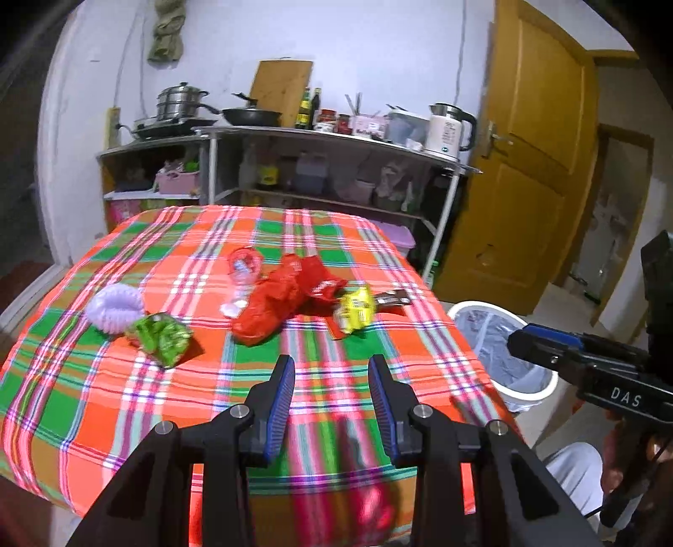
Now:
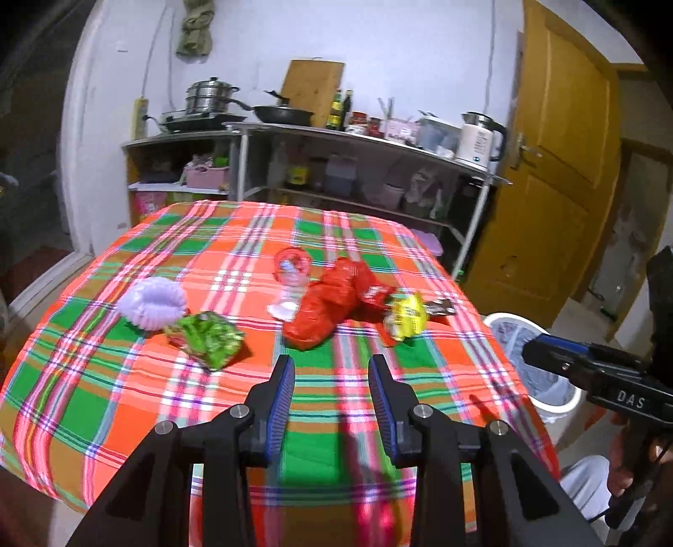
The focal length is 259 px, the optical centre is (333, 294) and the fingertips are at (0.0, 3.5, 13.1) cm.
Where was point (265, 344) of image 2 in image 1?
[216, 342]
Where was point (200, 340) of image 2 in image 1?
[152, 339]
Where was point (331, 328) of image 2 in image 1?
[277, 323]
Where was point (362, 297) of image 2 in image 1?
[309, 292]
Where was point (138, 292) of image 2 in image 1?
[99, 298]
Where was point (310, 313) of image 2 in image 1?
[254, 310]
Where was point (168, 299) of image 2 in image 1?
[128, 304]
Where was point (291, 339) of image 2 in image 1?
[238, 336]
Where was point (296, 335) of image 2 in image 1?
[242, 331]
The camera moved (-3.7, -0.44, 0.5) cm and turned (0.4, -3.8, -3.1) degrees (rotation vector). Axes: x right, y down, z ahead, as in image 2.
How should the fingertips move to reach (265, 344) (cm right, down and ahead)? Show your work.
Same point in image 1: (216, 342)
Lens distortion: too large to triangulate
Estimated depth ≈ 23.1 cm
Right of the camera ≈ -6.3 cm
Down from the camera ≈ 4.7 cm
From the fingertips = (right, down, depth) − fingertips = (-6.3, 4.7, 23.1) − (0.0, 3.5, 13.1) = (-6.3, 1.2, 10.0) cm
Between the fingers? no
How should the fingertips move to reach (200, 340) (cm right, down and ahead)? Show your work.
Same point in image 1: (152, 339)
Lens distortion: too large to triangulate
Estimated depth ≈ 17.1 cm
Right of the camera ≈ -9.8 cm
Down from the camera ≈ 3.4 cm
From the fingertips = (right, down, depth) − fingertips = (-9.8, 3.4, 17.1) − (0.0, 3.5, 13.1) = (-9.8, -0.1, 4.0) cm
Between the fingers? no
